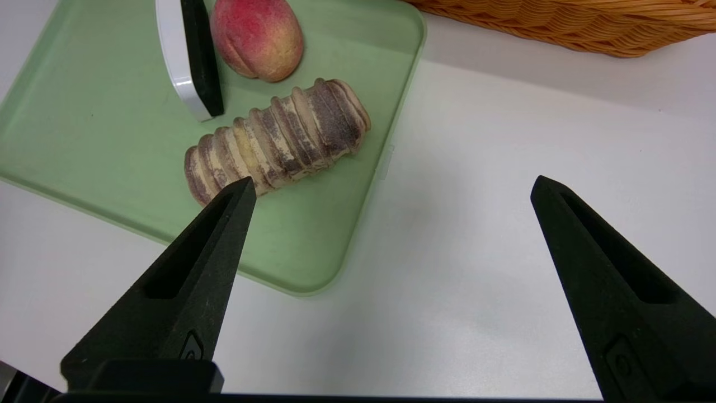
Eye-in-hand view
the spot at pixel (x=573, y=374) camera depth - 0.249 meters
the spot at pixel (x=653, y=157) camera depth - 0.274 meters
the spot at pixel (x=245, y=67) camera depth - 0.297 meters
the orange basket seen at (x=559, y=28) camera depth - 0.280 meters
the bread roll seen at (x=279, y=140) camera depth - 0.272 meters
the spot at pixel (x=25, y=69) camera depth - 0.366 meters
